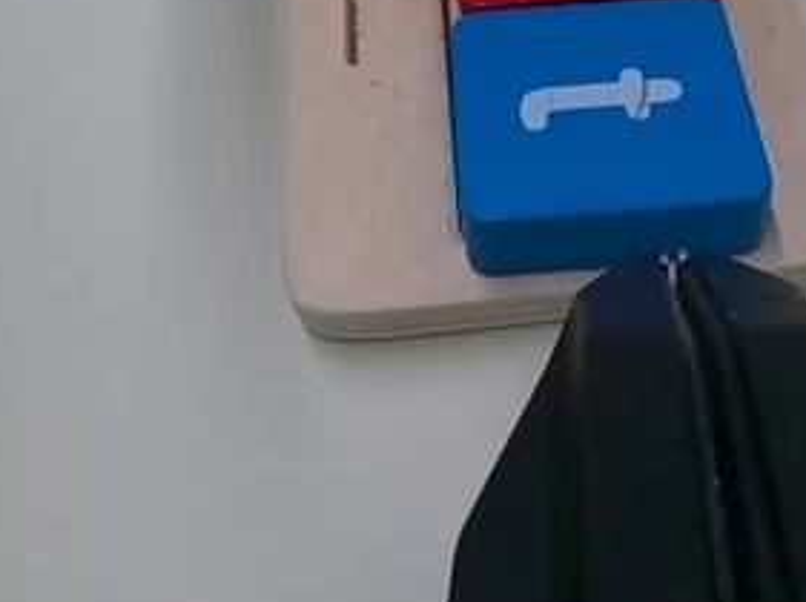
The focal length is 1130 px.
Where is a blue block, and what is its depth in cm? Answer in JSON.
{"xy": [606, 116], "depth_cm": 12.2}
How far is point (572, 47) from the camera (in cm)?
12.7
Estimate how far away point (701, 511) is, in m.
0.063
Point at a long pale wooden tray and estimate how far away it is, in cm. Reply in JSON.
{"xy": [377, 265], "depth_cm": 12.4}
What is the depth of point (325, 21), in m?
0.140
